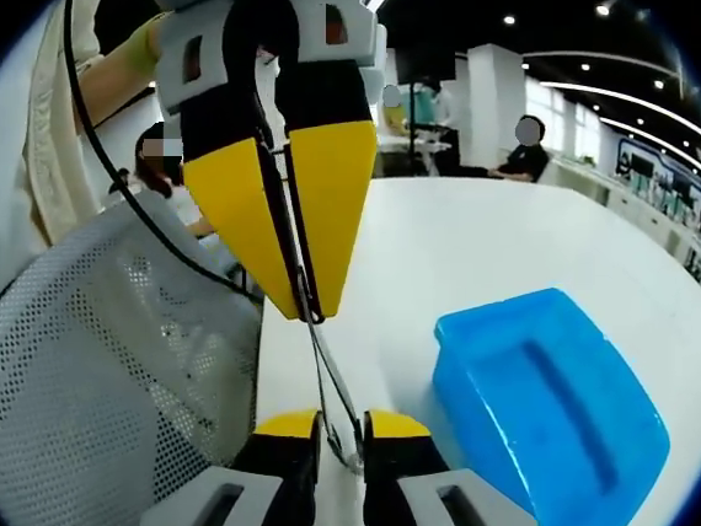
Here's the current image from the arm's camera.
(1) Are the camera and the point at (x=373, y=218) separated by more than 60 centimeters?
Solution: No.
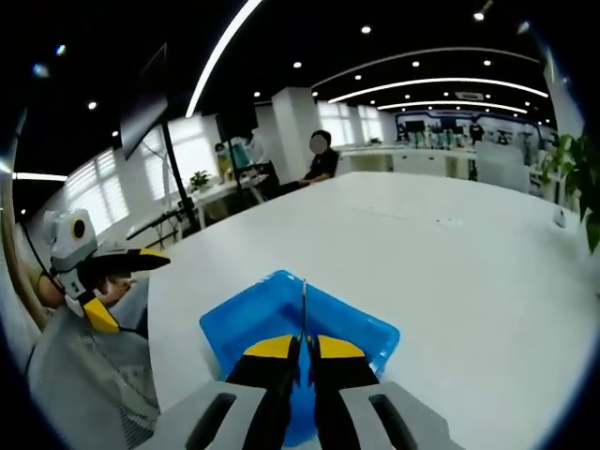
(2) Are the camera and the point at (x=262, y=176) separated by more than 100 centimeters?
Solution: Yes.
